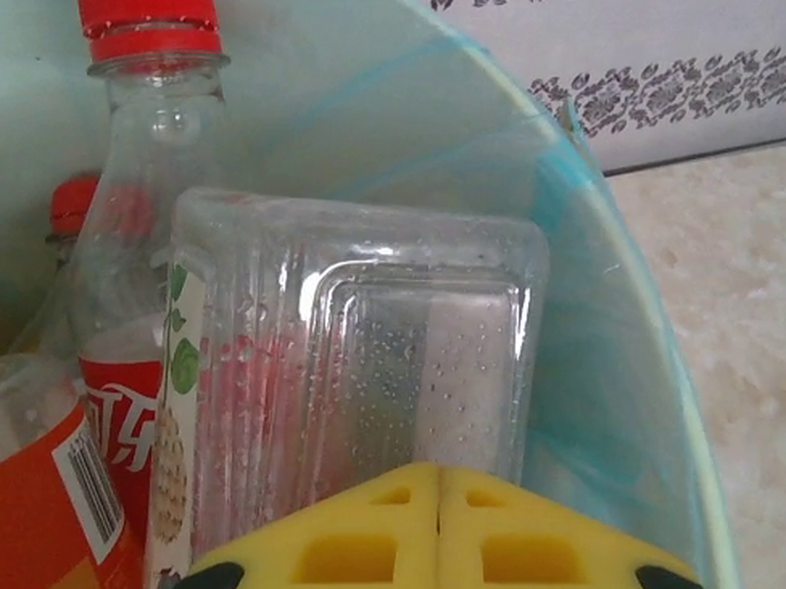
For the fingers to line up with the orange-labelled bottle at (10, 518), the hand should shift 74 millimetres to the left.
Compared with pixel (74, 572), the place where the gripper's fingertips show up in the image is higher.
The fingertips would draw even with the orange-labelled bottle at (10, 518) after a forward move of 9 millimetres.
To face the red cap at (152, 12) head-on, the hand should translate 61 millimetres to the left and 62 millimetres up.
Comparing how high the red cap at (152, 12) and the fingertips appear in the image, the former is higher.
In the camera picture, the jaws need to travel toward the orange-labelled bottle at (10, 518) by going down.
